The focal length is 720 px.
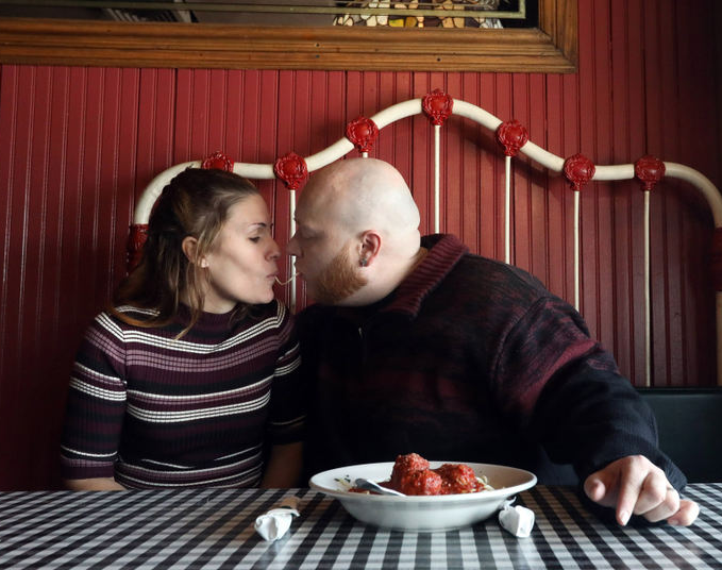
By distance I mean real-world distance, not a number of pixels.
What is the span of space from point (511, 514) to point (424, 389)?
1.87ft

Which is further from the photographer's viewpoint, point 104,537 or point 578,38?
point 578,38

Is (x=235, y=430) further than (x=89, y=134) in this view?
No

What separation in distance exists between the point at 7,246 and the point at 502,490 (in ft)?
5.36

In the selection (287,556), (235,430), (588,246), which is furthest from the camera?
(588,246)

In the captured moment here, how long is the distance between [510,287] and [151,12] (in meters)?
1.28

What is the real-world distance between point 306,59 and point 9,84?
80cm

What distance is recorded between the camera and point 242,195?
162cm

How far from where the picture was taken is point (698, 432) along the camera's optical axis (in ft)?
5.13

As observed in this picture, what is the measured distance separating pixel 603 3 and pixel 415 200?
0.75 meters

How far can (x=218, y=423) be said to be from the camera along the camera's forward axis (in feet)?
4.86

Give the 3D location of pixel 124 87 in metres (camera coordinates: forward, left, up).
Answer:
(1.96, 0.63, 0.53)

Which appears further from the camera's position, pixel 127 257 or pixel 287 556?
pixel 127 257

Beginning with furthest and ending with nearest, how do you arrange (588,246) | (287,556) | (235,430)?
(588,246)
(235,430)
(287,556)

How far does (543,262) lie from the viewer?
74.7 inches

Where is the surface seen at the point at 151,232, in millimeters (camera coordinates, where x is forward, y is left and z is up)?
(1644, 471, 118)

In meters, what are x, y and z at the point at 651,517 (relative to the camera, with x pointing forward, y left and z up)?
(0.77, -0.32, -0.25)

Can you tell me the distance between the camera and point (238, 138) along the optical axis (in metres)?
1.94

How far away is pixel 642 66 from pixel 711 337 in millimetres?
754

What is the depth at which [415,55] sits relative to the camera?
194 cm

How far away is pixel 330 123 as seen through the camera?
76.4 inches

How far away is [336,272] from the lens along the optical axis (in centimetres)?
145

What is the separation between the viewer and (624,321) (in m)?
1.88
